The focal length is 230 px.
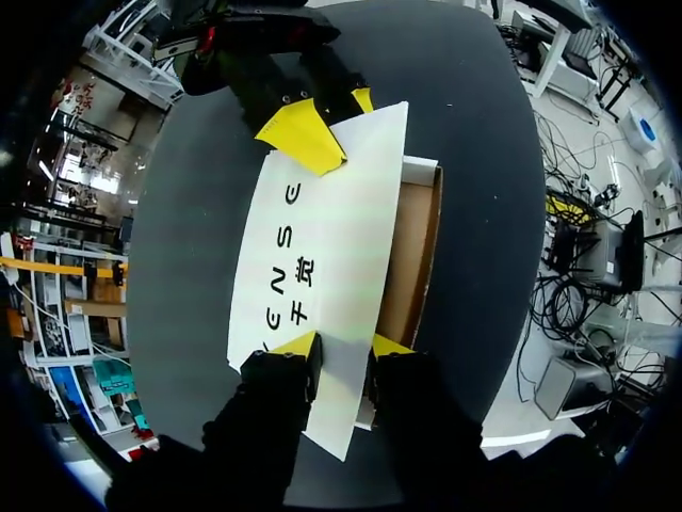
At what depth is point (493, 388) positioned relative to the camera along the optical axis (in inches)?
5.30

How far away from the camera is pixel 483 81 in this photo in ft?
0.521

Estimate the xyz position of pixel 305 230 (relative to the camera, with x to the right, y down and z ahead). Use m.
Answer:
(-0.020, -0.011, 0.121)

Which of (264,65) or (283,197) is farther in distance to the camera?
(283,197)

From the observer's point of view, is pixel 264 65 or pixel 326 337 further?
pixel 326 337

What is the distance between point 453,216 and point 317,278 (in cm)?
12.0

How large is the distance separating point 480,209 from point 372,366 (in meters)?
0.146

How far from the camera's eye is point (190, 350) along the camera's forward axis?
241 mm

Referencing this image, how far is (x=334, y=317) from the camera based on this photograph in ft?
0.338

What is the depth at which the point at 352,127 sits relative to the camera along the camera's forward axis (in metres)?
0.104

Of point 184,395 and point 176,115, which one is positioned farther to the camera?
point 176,115

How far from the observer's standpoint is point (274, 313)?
131 millimetres

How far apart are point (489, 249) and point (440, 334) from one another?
0.256ft

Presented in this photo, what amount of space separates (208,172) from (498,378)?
0.404 metres

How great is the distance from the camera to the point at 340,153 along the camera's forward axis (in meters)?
0.096

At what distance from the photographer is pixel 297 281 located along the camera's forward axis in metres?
0.121

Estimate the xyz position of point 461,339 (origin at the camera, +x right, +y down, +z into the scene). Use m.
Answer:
(0.094, 0.071, 0.151)

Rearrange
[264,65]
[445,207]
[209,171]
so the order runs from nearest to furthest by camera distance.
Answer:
[264,65] → [445,207] → [209,171]

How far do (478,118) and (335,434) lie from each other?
273 millimetres

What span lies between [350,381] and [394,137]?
0.111 meters

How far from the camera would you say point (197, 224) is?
9.89 inches

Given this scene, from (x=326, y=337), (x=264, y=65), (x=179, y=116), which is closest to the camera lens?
(x=264, y=65)

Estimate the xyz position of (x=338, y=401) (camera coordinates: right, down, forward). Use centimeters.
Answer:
(-0.2, 7.5, 9.3)
